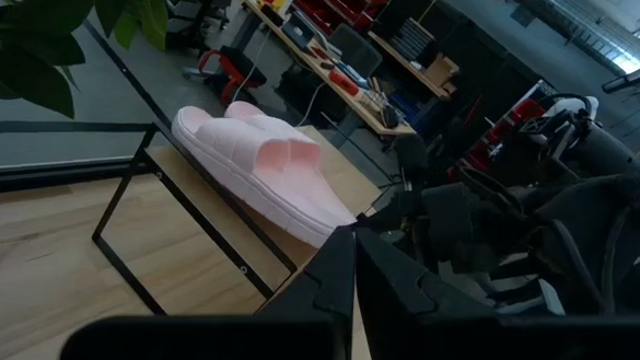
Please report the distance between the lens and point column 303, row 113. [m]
2.754 m
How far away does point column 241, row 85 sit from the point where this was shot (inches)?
113.9 in
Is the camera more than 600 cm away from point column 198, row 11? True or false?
false
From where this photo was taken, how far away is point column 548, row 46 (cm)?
434.0 cm
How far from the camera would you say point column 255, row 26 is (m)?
2.966 m
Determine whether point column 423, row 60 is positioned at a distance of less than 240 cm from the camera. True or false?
false
